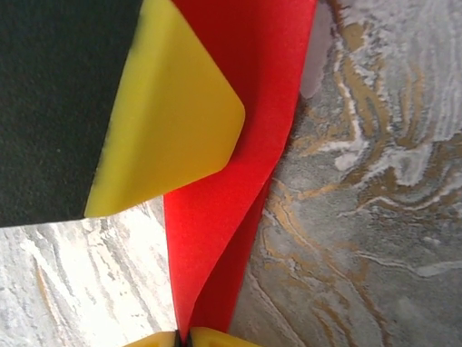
You're looking through the wrist camera. How would you move to aim straight at the paper at 237,174? [centimeters] A rough figure will do. Tell me briefly. Roughly 1 cm right and 4 cm up.
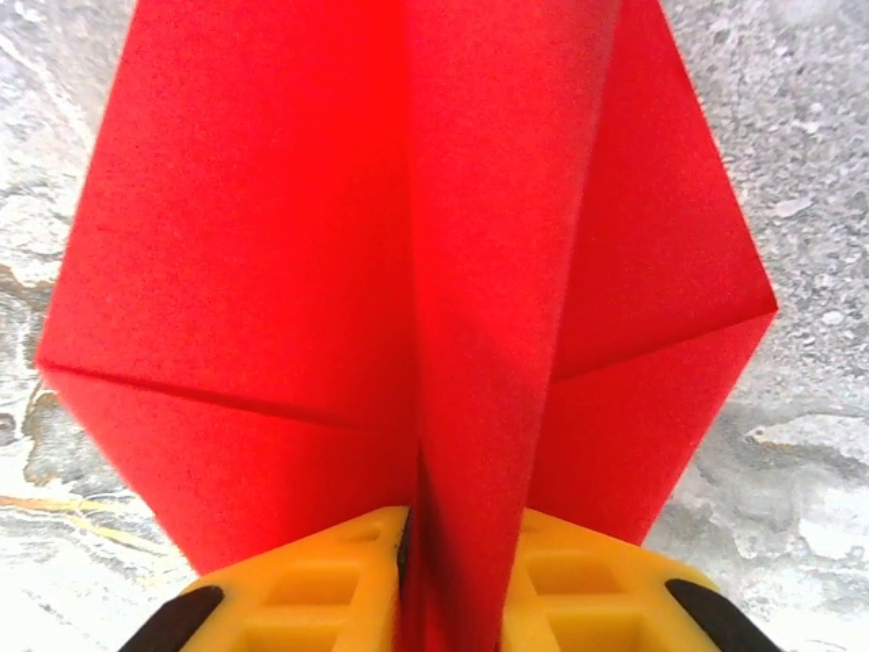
You're looking through the wrist camera. How would you move to aim straight at the plane at 408,272? [centimeters] A rough figure will do. Tell me briefly. Roughly 1 cm left and 4 cm up.
